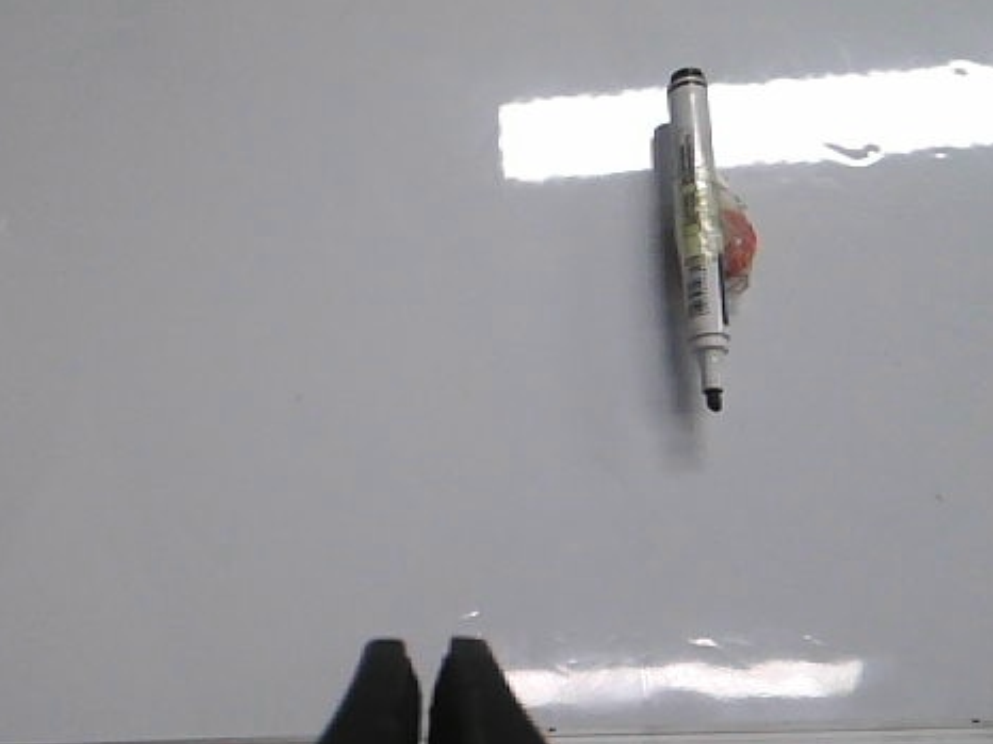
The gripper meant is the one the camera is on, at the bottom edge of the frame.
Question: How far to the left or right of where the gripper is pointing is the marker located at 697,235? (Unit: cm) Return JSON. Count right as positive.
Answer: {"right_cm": 10}

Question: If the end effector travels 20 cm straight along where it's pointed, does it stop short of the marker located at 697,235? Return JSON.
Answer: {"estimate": true}

